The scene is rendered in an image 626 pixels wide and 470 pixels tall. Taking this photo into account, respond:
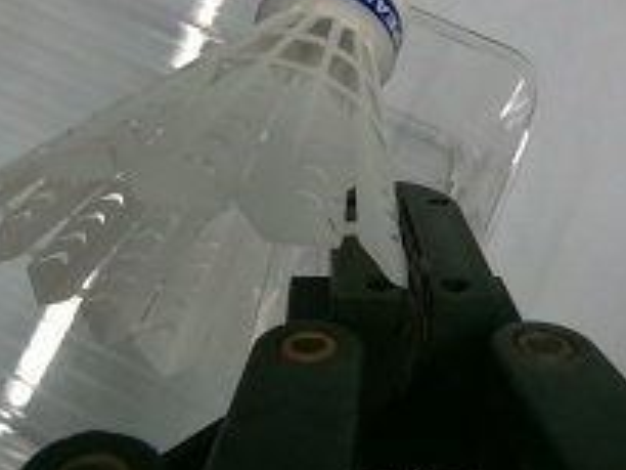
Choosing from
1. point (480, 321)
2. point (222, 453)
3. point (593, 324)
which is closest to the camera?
point (222, 453)

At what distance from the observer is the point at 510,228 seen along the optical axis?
0.222 meters

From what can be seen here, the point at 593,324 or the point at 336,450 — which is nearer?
the point at 336,450

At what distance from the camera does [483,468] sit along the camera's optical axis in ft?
0.260

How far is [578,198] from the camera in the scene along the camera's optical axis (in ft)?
0.728

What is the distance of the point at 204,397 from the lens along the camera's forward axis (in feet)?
0.729

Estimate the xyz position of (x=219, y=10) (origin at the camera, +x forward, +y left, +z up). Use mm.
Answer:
(232, 33, 79)

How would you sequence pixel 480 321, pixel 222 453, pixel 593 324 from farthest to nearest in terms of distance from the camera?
pixel 593 324, pixel 480 321, pixel 222 453

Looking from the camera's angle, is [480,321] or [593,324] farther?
[593,324]

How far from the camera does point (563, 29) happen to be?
0.744 ft

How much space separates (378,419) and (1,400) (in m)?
0.183

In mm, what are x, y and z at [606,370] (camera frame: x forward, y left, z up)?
(71, -31, -14)

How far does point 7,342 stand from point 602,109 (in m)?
0.217

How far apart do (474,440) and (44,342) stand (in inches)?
7.12

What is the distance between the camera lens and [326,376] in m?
0.070

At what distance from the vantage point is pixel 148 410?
8.75 inches

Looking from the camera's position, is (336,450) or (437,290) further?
(437,290)

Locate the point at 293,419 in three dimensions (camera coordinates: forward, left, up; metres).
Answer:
(0.064, 0.002, -0.017)

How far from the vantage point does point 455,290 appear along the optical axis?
0.286ft

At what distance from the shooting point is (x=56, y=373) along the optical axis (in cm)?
22.5

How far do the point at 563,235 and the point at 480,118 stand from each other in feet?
0.158

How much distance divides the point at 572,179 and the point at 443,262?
15.1cm
